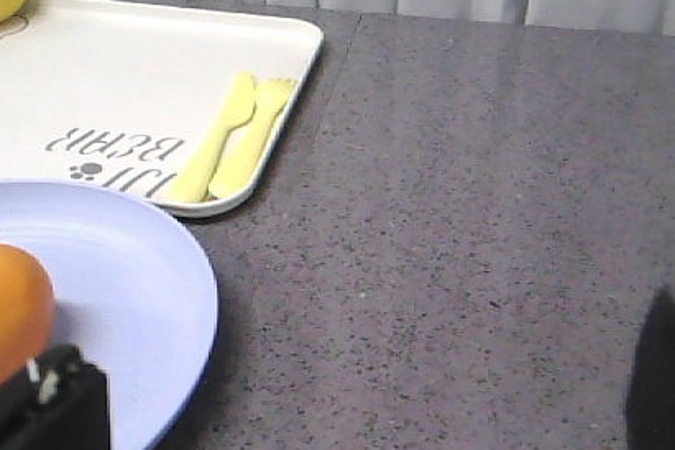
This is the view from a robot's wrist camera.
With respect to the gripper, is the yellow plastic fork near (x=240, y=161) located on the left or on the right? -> Left.
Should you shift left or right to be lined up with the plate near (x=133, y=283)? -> Left.
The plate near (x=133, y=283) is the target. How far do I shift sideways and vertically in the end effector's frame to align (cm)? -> Left by 11 cm / down by 13 cm.
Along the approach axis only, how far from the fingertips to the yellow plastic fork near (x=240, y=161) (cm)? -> Roughly 37 cm.
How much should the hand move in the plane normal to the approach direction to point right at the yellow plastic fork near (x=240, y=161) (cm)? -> Left by 7 cm / down by 10 cm.
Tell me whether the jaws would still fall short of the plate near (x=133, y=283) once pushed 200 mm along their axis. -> Yes.
